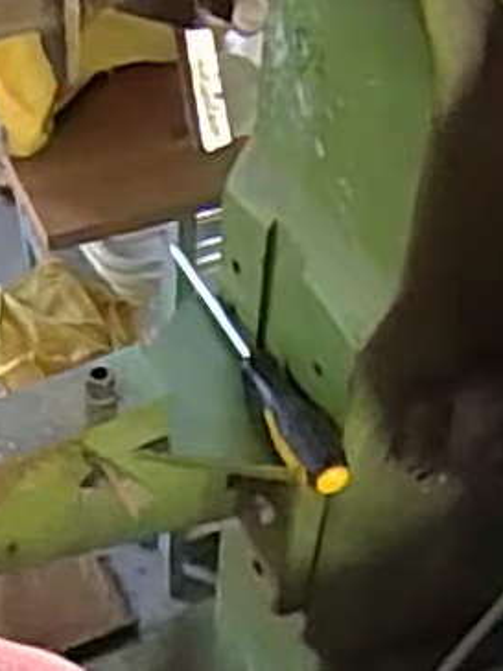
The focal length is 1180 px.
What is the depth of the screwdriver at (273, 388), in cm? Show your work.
Edge pixels: (175, 244), (340, 492)
Actual size parallel to the image plane: about 19.0 cm
Size in pixels = sqrt((340 - 175)^2 + (492 - 244)^2) = 298 px
Depth = focal length * actual size / size in pixels = 1180 * 19.0 / 298 = 75.2 cm
